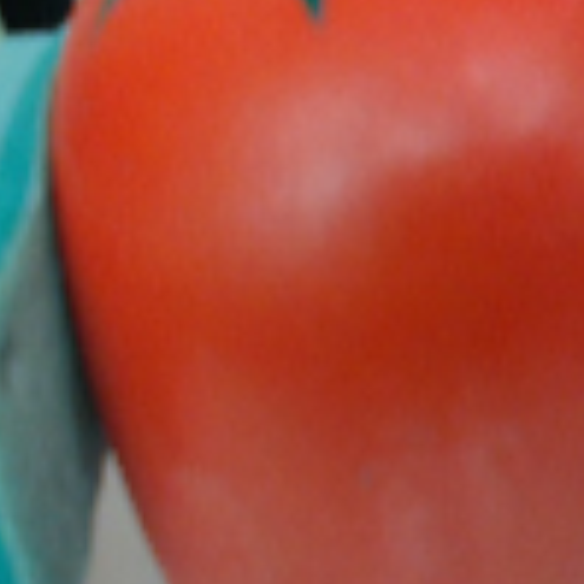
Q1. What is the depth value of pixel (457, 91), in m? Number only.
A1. 0.050

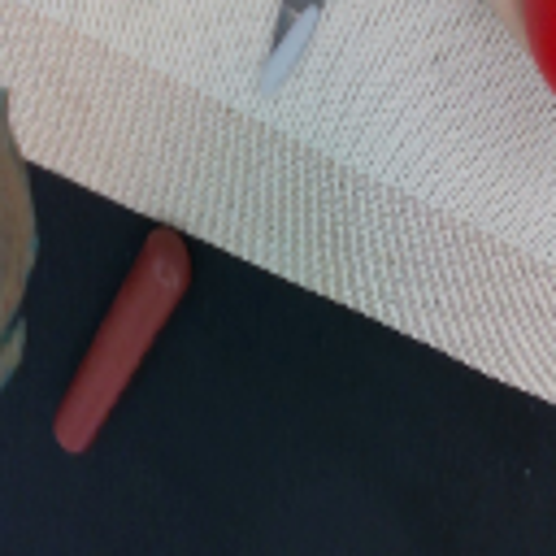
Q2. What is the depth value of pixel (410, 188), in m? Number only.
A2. 0.173

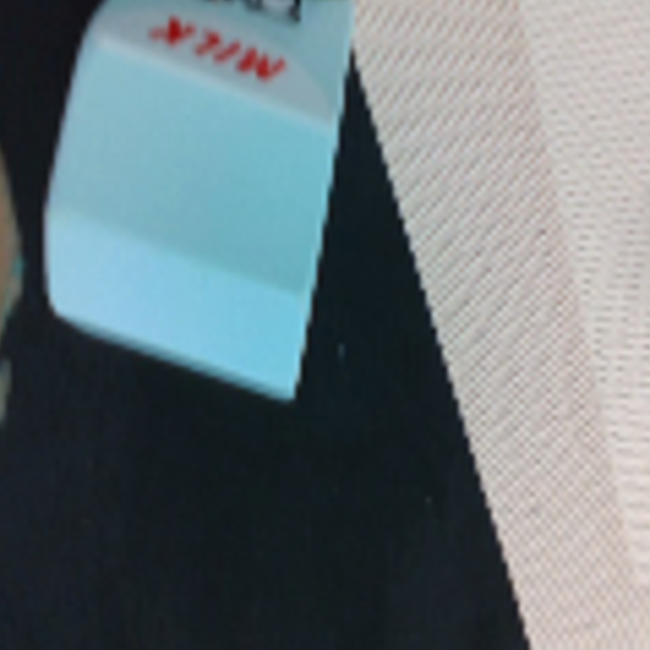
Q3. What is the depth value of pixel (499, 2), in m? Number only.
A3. 0.158

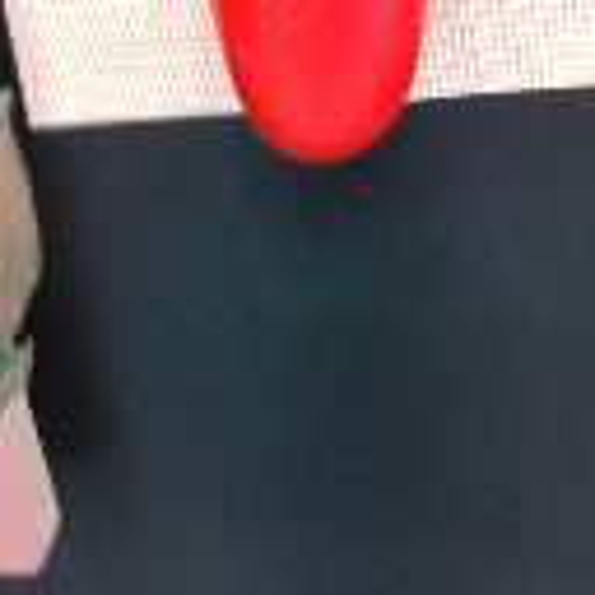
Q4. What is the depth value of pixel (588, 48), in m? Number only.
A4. 0.140

